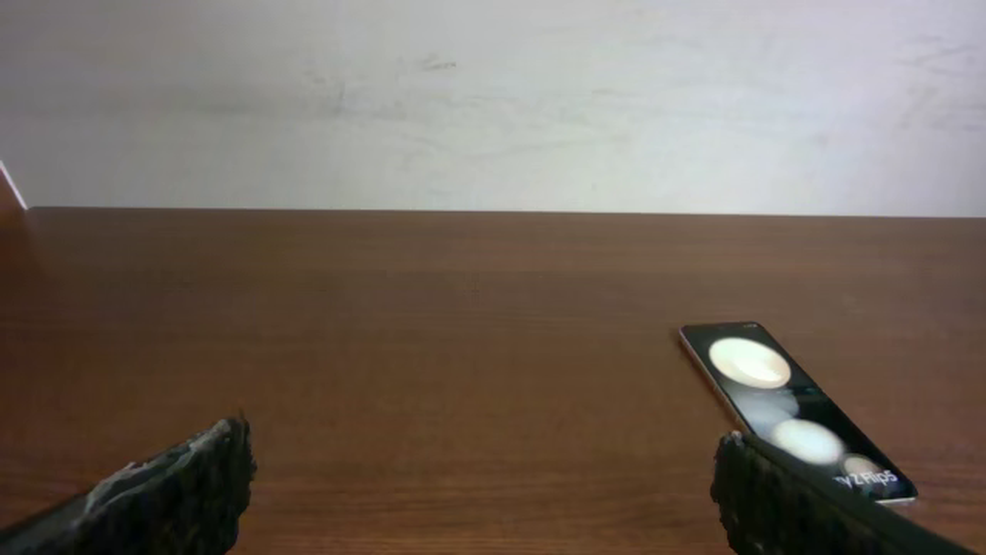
### How far should the hand move laterally to line up with the phone? No need to be exact.
right 0.20m

### how far do I still have to push forward to be even with the phone
No need to be exact.
0.19m

